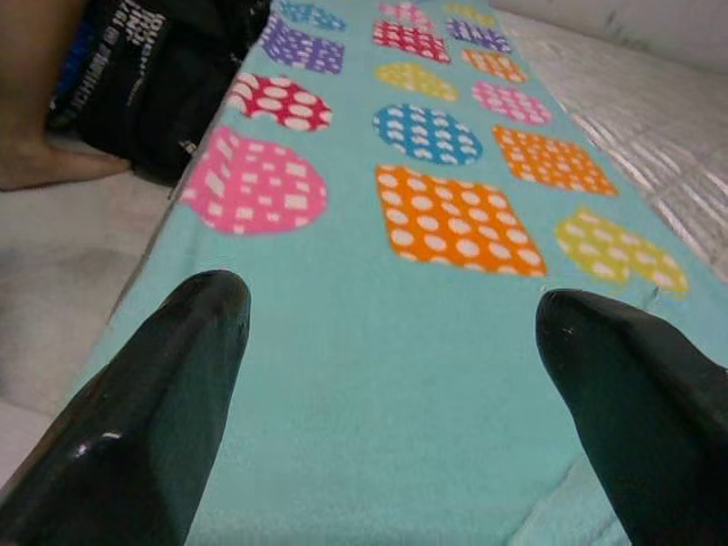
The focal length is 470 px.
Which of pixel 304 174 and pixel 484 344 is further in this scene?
pixel 304 174

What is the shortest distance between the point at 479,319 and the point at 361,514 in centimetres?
15.6

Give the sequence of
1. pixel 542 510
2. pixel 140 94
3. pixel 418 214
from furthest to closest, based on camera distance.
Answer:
pixel 140 94, pixel 418 214, pixel 542 510

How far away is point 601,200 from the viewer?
0.509 meters

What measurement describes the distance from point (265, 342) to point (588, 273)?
11.01 inches

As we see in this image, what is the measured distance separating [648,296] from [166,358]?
41.5cm

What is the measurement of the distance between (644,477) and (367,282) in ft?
0.820

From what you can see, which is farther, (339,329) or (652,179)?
(652,179)

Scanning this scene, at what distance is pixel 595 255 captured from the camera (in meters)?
0.417

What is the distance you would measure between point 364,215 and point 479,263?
99 mm

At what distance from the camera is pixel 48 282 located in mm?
789

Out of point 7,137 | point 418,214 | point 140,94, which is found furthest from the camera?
point 140,94

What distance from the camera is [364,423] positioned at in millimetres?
233

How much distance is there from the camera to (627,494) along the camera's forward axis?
0.072 meters

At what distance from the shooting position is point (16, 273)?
787mm

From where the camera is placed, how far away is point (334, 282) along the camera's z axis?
30.6cm

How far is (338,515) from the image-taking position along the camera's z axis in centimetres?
19.7

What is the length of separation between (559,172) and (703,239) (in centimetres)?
17.0

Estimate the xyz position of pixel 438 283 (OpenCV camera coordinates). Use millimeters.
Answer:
(49, 9, 331)

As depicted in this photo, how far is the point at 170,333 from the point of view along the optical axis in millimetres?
71

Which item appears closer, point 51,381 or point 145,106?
point 51,381

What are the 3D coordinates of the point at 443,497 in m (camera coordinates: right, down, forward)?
(0.034, 0.104, 0.211)

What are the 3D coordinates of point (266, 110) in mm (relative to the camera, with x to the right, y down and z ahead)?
(-104, -162, 470)
